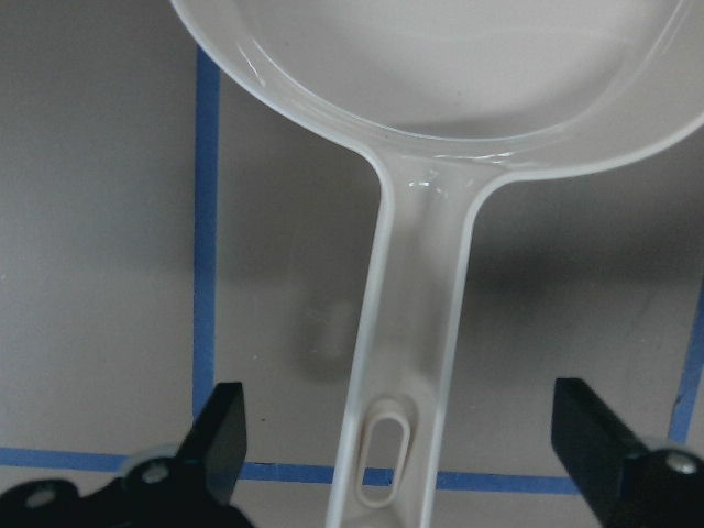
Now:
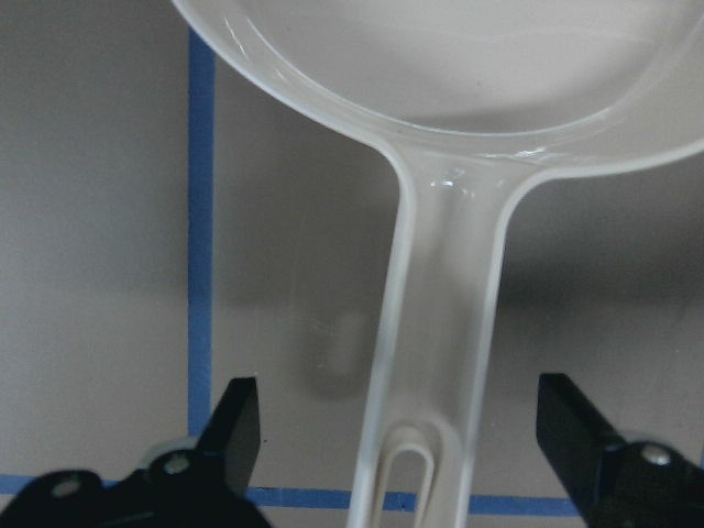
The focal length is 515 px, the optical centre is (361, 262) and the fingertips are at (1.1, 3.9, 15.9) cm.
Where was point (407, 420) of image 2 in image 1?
[387, 393]
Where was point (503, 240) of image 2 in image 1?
[470, 235]
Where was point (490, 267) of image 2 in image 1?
[458, 260]
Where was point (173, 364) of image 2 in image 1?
[179, 348]
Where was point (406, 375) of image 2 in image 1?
[386, 354]
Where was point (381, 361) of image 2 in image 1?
[363, 340]
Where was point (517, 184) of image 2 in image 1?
[484, 184]
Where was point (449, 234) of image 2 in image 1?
[425, 230]
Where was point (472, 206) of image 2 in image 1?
[445, 204]
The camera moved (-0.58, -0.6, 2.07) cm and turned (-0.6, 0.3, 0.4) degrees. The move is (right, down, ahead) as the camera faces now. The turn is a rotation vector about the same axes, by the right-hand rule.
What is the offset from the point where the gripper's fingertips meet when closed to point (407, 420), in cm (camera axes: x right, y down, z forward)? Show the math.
Match in image 1: (387, 393)
Lens distortion: small
With the camera's turn undone = (387, 393) rotated by (0.6, -0.3, -0.4) degrees = (385, 387)
Parallax in y = 387 - 420 = -33 px
Pixels from centre = 387 - 262 = 125 px
Depth = (focal length × move down - pixels from centre × move ahead) / parallax = (515 × (-0.6) - 125 × 2.07) / (-33) = (-309 - 258.75) / (-33) = -567.75 / (-33) = 17.2 cm
Right of the camera = (x - centre x) × depth / focal length = (407 - 361) × 17.2 / 515 = 1.5 cm
Down from the camera = (y - centre y) × depth / focal length = (420 - 262) × 17.2 / 515 = 5.3 cm
From the fingertips = (right, down, depth) - fingertips = (1.5, 5.3, 17.2) - (1.1, 3.9, 15.9) = (0.4, 1.4, 1.3) cm
Would closing now pinch that exact spot? maybe
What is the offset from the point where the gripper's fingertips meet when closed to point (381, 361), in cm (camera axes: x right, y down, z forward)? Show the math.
Match in image 1: (363, 340)
Lens distortion: small
With the camera's turn undone = (363, 340) rotated by (0.6, -0.3, -0.4) degrees = (361, 334)
Parallax in y = 334 - 361 = -27 px
Pixels from centre = 334 - 262 = 72 px
Depth = (focal length × move down - pixels from centre × move ahead) / parallax = (515 × (-0.6) - 72 × 2.07) / (-27) = (-309 - 149.04) / (-27) = -458.04 / (-27) = 17.0 cm
Right of the camera = (x - centre x) × depth / focal length = (381 - 361) × 17.0 / 515 = 0.7 cm
Down from the camera = (y - centre y) × depth / focal length = (361 - 262) × 17.0 / 515 = 3.3 cm
From the fingertips = (right, down, depth) - fingertips = (0.7, 3.3, 17.0) - (1.1, 3.9, 15.9) = (-0.4, -0.6, 1.1) cm
Would closing now pinch that exact spot? maybe
